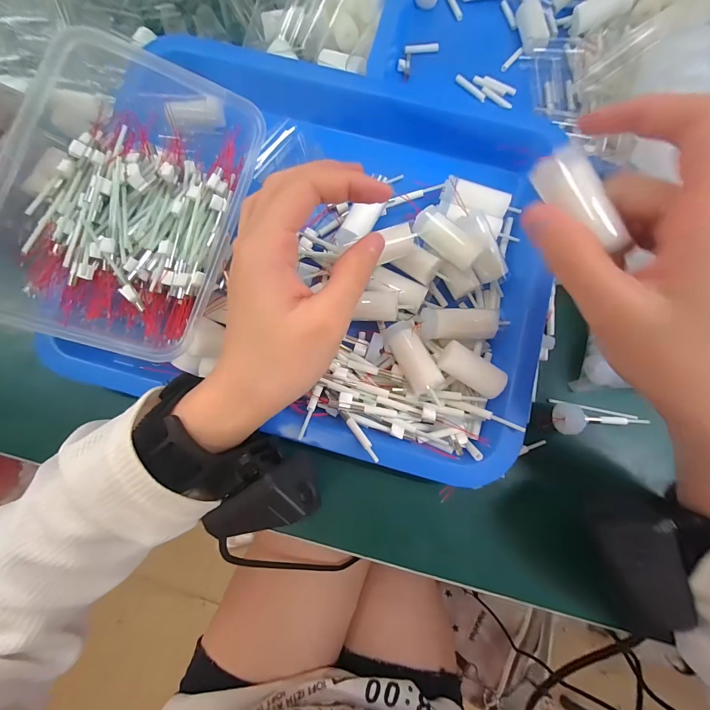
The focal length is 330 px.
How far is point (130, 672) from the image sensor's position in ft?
2.62

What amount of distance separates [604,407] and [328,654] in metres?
0.37

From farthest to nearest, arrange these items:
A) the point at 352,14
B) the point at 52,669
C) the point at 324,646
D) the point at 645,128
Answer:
the point at 324,646
the point at 352,14
the point at 52,669
the point at 645,128

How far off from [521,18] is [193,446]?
1.434 ft

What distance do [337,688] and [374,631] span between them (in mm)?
85

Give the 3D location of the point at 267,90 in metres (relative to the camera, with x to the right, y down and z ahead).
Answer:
(-0.066, -0.198, 0.245)

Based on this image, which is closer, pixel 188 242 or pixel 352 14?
pixel 188 242

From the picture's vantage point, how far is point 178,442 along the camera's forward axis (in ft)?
0.49

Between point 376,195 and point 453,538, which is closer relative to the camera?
point 376,195

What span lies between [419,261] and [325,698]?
38.5 centimetres

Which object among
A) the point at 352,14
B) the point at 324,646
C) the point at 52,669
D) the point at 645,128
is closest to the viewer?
the point at 645,128

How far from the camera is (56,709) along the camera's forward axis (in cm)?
70.0

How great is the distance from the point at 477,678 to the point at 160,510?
2.445 feet

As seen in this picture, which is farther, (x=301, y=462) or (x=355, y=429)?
(x=355, y=429)

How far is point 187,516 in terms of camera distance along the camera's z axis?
0.17 m

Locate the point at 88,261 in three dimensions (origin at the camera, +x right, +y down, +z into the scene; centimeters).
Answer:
(-15.7, -5.5, 19.2)

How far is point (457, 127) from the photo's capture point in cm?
25.1

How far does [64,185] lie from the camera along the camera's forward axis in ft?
0.63

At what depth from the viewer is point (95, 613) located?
0.78 m

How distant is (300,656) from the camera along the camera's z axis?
34.1 cm

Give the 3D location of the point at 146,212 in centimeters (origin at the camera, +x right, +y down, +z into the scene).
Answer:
(-13.2, -9.0, 20.7)

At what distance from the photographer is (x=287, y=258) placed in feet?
0.47

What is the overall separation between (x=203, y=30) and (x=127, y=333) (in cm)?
33.5
